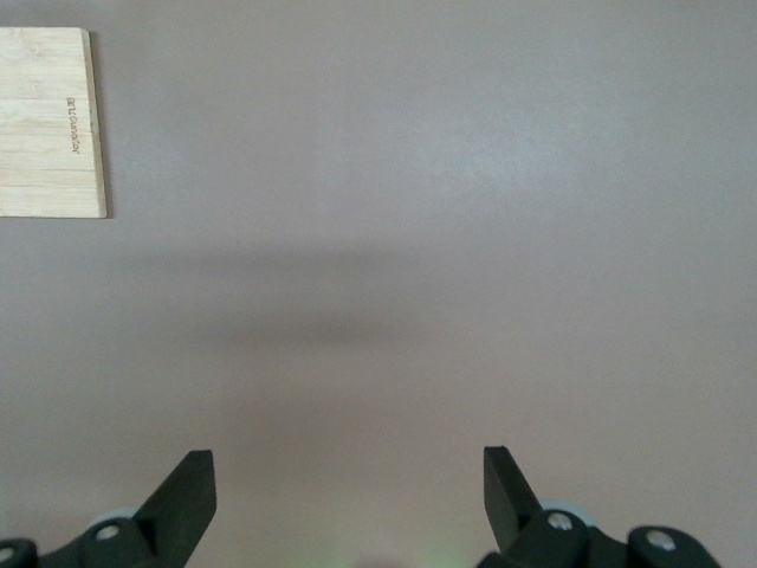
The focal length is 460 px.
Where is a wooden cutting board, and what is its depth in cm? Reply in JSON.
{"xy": [51, 160], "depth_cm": 59.5}
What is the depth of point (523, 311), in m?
0.612
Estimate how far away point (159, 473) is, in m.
0.703
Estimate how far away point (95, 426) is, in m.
0.694
